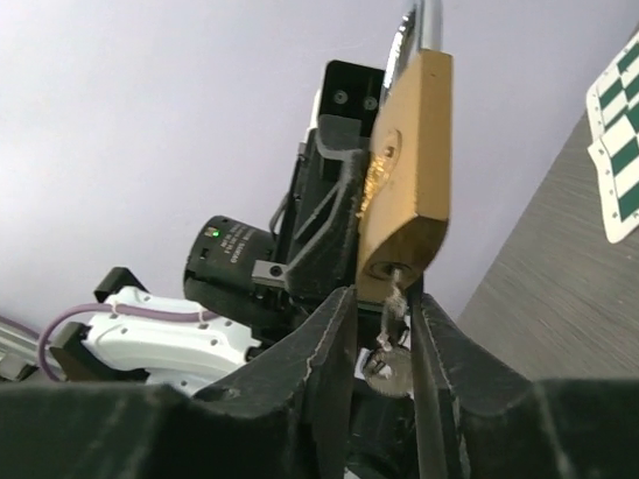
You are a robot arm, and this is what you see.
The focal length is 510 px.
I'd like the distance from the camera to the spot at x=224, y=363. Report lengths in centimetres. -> The depth is 40.0 centimetres.
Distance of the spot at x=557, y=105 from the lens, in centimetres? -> Somewhere near 71.6 centimetres.
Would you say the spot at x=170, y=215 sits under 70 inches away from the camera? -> yes
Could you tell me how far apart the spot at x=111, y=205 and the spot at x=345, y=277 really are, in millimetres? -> Just about 655 millimetres.
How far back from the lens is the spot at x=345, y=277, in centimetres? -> Close to 20.8 centimetres.
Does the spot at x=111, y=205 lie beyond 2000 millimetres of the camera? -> no
